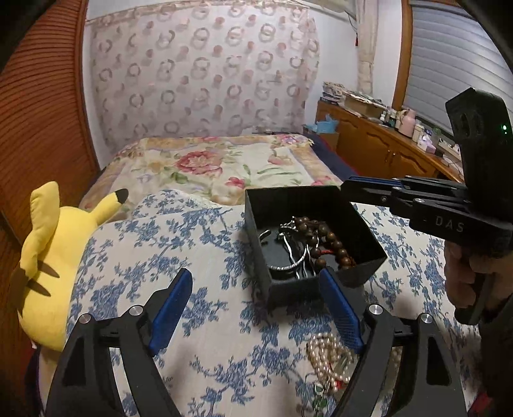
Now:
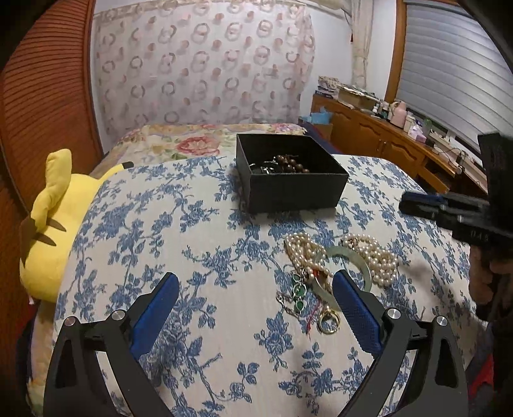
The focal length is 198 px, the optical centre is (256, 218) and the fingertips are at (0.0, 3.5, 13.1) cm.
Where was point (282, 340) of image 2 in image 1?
out of view
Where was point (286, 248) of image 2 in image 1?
[309, 353]
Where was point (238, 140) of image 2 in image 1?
[246, 196]
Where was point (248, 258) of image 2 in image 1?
[267, 370]
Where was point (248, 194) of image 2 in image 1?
[265, 293]
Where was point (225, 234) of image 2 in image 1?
[238, 341]
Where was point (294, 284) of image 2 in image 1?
[315, 394]
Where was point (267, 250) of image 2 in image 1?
[287, 359]
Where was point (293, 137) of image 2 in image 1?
[313, 189]
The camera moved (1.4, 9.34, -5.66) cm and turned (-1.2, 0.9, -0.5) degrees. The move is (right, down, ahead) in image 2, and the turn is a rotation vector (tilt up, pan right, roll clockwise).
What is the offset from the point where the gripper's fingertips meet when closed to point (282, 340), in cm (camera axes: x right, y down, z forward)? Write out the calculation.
Match in image 1: out of view, so can't triangulate
Estimated depth ≈ 13.9 cm
Right of the camera ≈ 2.2 cm
Down from the camera ≈ 10.0 cm
From the fingertips = (right, down, depth) − fingertips = (2.2, 10.0, 13.9) − (0.0, 3.5, 13.1) = (2.2, 6.5, 0.8) cm
Is that point where the fingertips would close? no
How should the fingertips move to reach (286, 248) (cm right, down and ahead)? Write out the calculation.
Match in image 1: (309, 353)
Lens distortion: too large to triangulate
Estimated depth ≈ 21.1 cm
Right of the camera = (x − centre x) × depth / focal length = (286 − 256) × 21.1 / 198 = 3.2 cm
Down from the camera = (y − centre y) × depth / focal length = (248 − 218) × 21.1 / 198 = 3.2 cm
From the fingertips = (right, down, depth) − fingertips = (3.2, 3.2, 21.1) − (0.0, 3.5, 13.1) = (3.2, -0.3, 8.0) cm
Is that point where the fingertips would close? no
